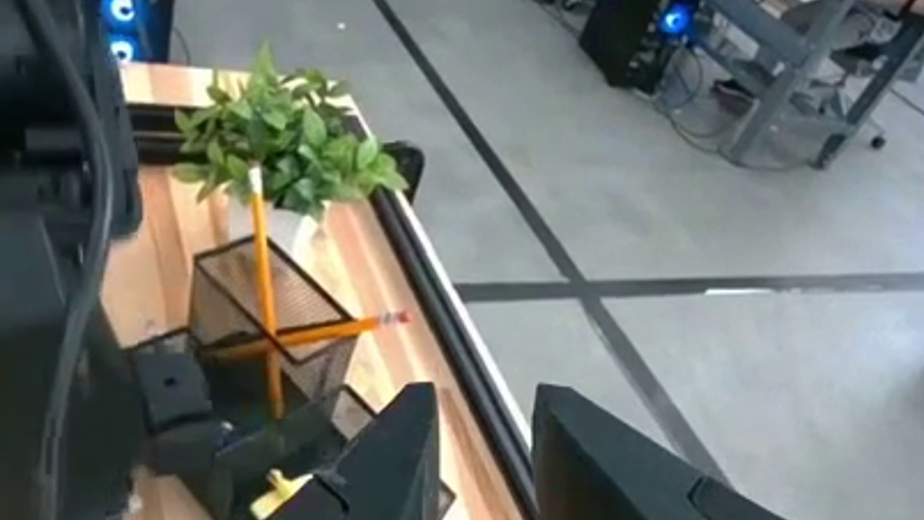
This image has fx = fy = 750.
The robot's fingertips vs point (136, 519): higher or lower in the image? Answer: Higher.
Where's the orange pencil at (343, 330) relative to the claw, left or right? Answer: Left.
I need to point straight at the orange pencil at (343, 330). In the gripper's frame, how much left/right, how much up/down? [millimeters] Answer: Left 61 mm and down 120 mm.
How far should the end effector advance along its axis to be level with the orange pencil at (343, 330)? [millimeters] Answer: About 311 mm.
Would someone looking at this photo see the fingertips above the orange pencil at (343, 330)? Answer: No.
